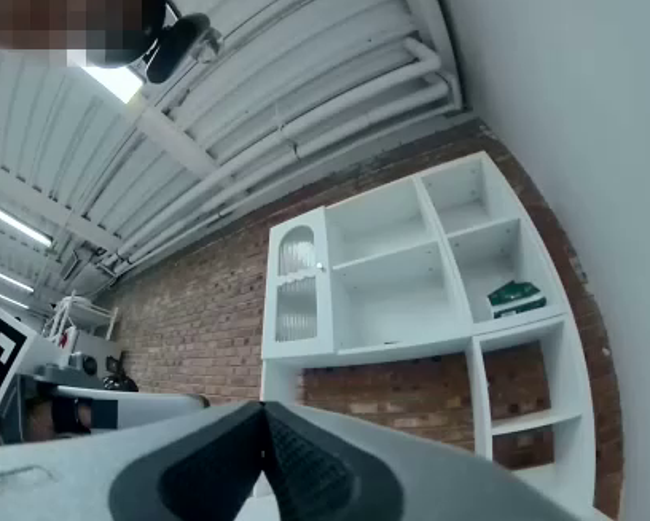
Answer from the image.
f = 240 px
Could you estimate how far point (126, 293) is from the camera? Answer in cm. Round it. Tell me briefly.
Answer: The range from the camera to point (126, 293) is 250 cm.
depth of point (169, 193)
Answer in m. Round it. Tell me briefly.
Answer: In camera coordinates, point (169, 193) has a depth of 2.12 m.
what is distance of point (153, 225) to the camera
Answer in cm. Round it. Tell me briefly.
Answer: Point (153, 225) lies at roughly 190 cm from the camera.
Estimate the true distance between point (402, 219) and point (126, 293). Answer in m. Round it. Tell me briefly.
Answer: Between point (402, 219) and point (126, 293), the distance is 3.34 m.
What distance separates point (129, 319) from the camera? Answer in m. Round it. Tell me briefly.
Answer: From the viewpoint of this photo, point (129, 319) is 2.15 m away.
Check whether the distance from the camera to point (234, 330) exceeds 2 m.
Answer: No
